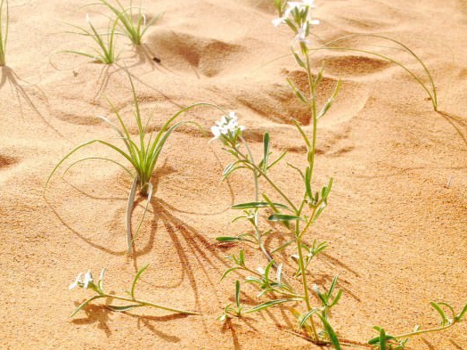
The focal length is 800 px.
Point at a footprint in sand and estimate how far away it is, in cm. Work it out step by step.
Position in the image: (195, 52)
Edge pixels: (149, 44), (245, 61)
Size in pixels = √((245 − 149)² + (61 − 44)²) = 97 px
True size ≈ 16.2 cm
Distance from the camera = focal length × true size ÷ size in pixels = 800 × 16.2 ÷ 97 = 133.6 cm
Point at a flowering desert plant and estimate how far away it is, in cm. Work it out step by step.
Position in the image: (283, 207)
Edge pixels: (289, 1), (299, 327)
Size in pixels = √((299 − 289)² + (327 − 1)²) = 326 px
True size ≈ 33.5 cm
Distance from the camera = focal length × true size ÷ size in pixels = 800 × 33.5 ÷ 326 = 82.2 cm
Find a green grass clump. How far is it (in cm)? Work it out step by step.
Position in the image: (132, 155)
Edge pixels: (126, 249), (130, 77)
Size in pixels = √((130 − 126)² + (249 − 77)²) = 172 px
True size ≈ 21.1 cm
Distance from the camera = focal length × true size ÷ size in pixels = 800 × 21.1 ÷ 172 = 98.1 cm
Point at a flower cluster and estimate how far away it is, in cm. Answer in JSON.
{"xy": [299, 17], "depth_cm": 69.1}
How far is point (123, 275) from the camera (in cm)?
85.0
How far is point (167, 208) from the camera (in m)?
0.957
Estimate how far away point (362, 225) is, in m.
0.935
